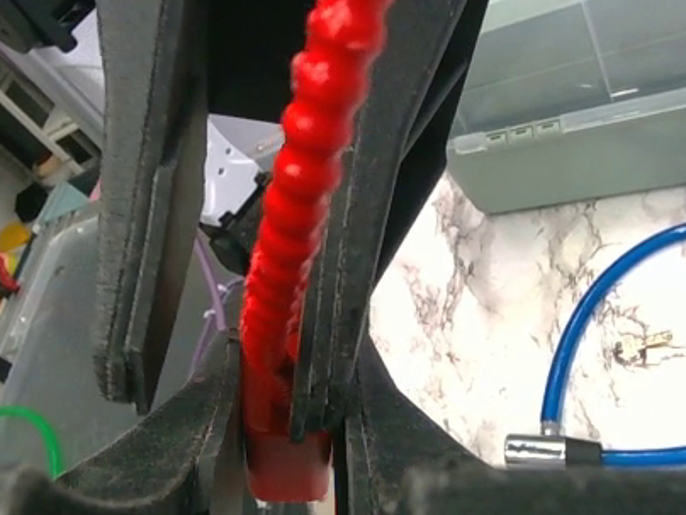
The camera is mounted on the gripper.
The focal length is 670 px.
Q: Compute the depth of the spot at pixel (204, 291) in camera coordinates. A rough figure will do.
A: 0.76 m
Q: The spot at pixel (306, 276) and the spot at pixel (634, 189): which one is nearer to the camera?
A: the spot at pixel (306, 276)
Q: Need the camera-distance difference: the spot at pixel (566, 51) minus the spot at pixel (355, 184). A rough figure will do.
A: 0.36 m
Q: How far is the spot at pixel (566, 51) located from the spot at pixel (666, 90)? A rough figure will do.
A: 0.07 m
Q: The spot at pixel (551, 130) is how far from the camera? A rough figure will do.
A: 0.49 m
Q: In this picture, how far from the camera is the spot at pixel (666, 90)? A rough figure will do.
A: 0.45 m
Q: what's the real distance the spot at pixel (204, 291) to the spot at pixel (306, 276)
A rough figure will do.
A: 0.69 m
